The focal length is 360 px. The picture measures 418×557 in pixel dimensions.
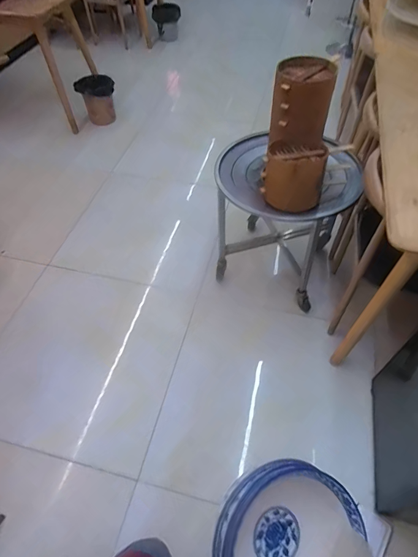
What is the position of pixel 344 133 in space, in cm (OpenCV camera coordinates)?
(81.8, -88.1, 215.4)

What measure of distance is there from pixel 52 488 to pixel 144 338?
2.014 ft

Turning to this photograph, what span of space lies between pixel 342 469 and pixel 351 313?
1.826 feet

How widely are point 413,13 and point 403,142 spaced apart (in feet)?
3.072

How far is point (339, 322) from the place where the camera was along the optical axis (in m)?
1.422

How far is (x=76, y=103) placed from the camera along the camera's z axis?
2.204 meters

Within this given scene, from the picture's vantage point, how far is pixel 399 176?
1.016 metres

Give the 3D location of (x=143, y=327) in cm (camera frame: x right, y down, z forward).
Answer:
(-28.8, 21.8, 157.1)

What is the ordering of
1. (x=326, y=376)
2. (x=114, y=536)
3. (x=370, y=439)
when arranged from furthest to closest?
(x=326, y=376) → (x=370, y=439) → (x=114, y=536)

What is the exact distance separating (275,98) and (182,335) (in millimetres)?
938

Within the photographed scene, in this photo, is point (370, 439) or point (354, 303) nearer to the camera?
point (370, 439)

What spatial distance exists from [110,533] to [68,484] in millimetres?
204

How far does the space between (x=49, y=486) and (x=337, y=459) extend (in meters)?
0.980

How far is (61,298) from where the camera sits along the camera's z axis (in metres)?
1.599

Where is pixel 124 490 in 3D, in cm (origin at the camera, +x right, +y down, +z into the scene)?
(-28.0, 70.5, 118.2)

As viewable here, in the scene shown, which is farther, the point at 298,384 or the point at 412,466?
the point at 298,384

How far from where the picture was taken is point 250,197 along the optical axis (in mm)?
1285

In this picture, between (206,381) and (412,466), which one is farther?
(206,381)

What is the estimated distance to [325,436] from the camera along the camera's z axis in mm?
1302

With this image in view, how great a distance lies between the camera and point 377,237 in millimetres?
1072

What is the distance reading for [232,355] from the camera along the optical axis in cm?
141.4

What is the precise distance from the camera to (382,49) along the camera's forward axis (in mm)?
1536

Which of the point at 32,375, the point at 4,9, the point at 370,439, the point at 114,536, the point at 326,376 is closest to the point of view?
the point at 114,536
